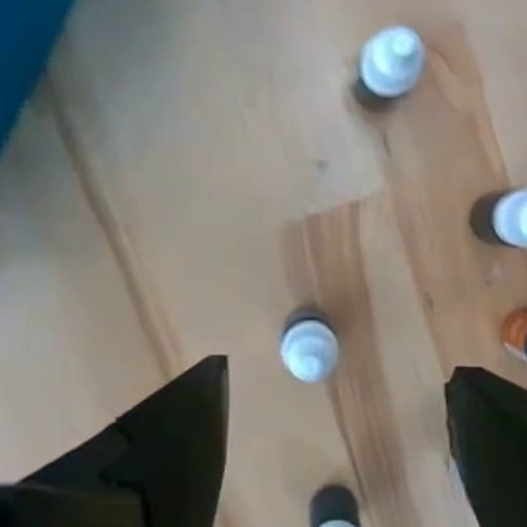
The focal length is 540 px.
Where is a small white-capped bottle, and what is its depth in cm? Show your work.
Pixel: (519, 218)
Endpoints: (519, 189), (519, 246)
Apparent size = 246 − 189 = 57 px
Physical size ≈ 1.7 cm
Distance = focal length × physical size / apparent size = 540 × 1.7 / 57 = 16.1 cm
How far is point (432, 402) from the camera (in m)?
0.203
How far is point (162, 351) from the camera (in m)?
0.200
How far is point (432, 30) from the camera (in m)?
0.186
